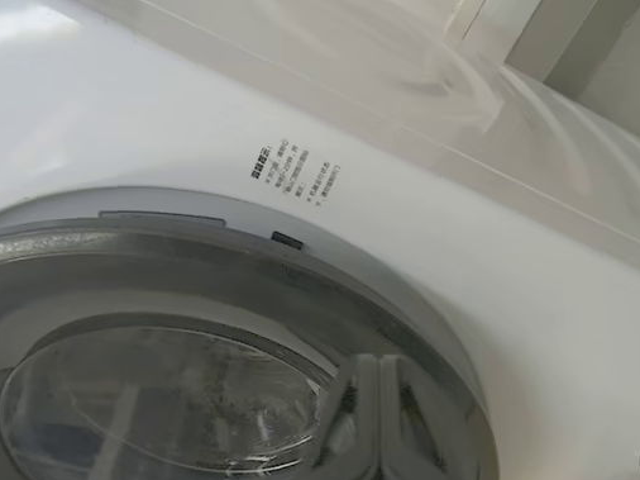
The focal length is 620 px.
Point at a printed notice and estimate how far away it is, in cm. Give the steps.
Pixel: (290, 167)
Opposite edges: (259, 153), (332, 189)
Apparent size = √((332 − 259)² + (189 − 153)²) = 81 px
Real size ≈ 4.6 cm
Depth = focal length × real size ÷ apparent size = 620 × 4.6 ÷ 81 = 35.2 cm
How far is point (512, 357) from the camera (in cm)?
42.9
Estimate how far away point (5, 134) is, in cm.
34.2
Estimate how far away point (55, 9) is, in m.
0.304
